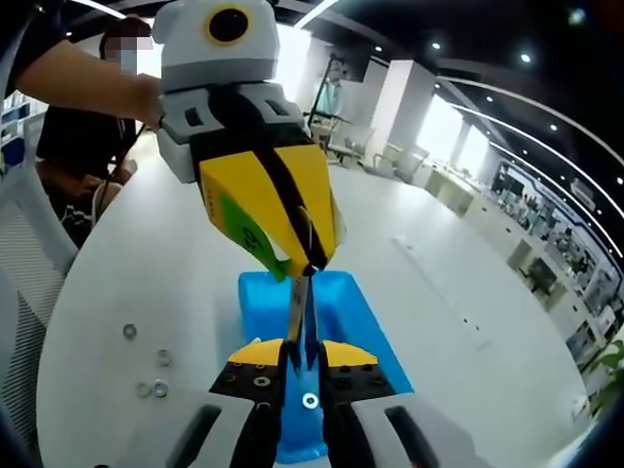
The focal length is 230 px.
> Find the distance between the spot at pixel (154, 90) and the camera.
13.2 centimeters
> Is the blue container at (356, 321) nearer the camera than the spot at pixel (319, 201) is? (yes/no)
no
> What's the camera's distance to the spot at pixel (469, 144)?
398.5 centimeters
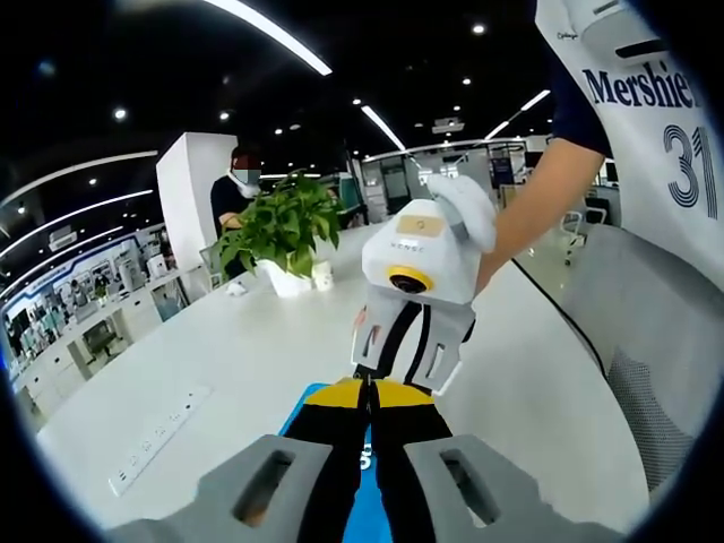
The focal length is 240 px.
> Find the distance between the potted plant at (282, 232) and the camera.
56.5 centimeters
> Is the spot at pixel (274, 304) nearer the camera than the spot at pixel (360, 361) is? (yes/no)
no
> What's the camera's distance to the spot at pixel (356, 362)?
17.8 centimeters
